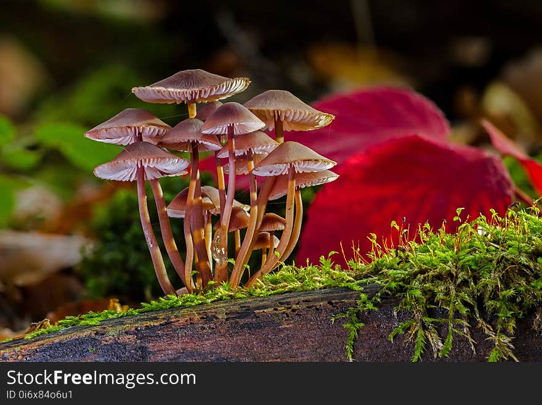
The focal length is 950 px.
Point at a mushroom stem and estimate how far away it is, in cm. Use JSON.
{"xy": [228, 208], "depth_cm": 24.0}
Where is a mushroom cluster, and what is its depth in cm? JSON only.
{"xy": [209, 200], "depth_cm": 25.1}
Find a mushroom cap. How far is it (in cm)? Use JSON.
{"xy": [191, 87], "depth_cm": 22.6}
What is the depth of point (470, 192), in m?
0.27
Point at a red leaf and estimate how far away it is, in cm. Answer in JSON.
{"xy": [367, 122], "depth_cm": 30.5}
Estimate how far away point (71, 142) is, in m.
0.36
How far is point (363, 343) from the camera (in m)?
0.23
